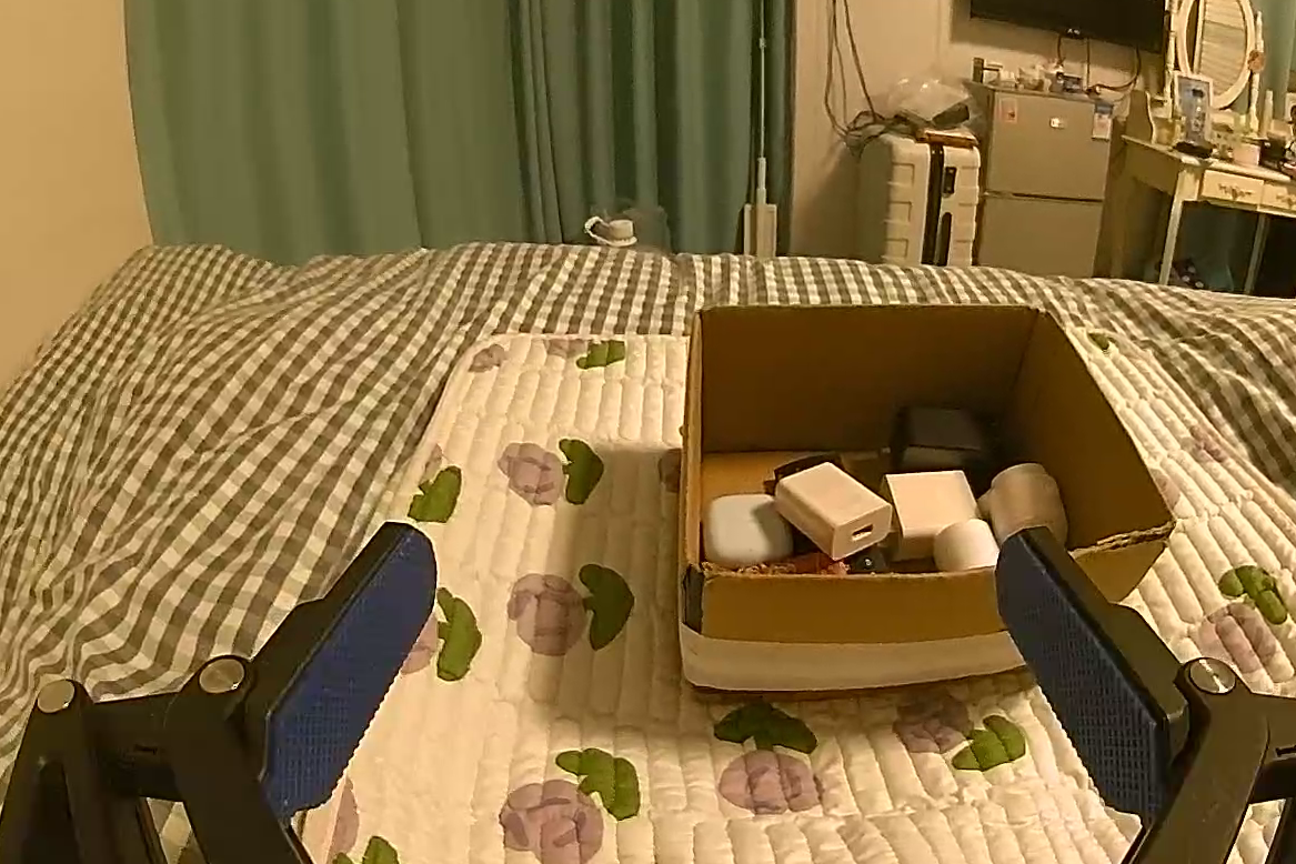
For the pale blue case seen at column 744, row 531 to end up at the black case seen at column 944, row 435, does it shift right or left?
Answer:
right
Horizontal position check: is the pale blue case seen at column 744, row 531 right or left of the grey cylinder in the image?
Answer:
left
Which side of the image should the white cube adapter move toward to become horizontally centred?
Answer:
left
